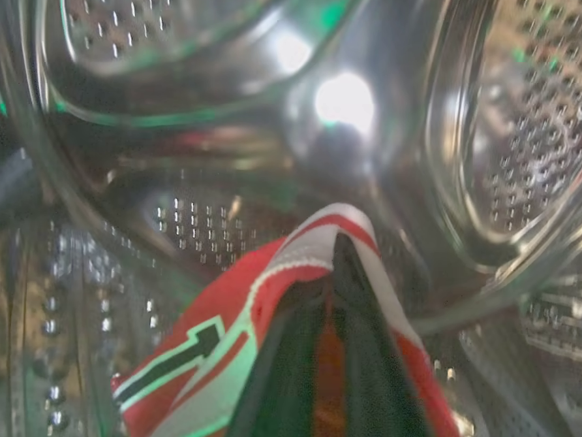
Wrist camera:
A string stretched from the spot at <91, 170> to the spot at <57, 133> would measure 0.04 m.
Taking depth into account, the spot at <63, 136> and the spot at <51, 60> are 0.05 m apart.
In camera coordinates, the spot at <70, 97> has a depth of 0.23 m.
